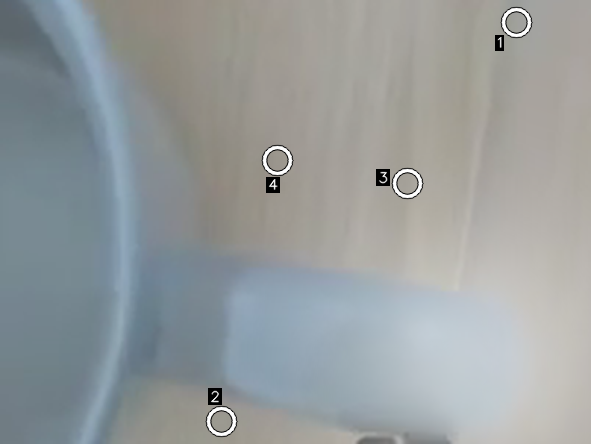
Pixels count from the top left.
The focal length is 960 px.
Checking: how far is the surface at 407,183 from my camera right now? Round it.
~19 centimetres
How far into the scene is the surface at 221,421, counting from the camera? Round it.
~19 centimetres
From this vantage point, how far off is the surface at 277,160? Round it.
~19 centimetres
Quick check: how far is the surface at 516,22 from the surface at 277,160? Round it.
~8 centimetres
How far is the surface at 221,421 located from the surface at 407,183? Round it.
~6 centimetres
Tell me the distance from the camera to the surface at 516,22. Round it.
~23 centimetres
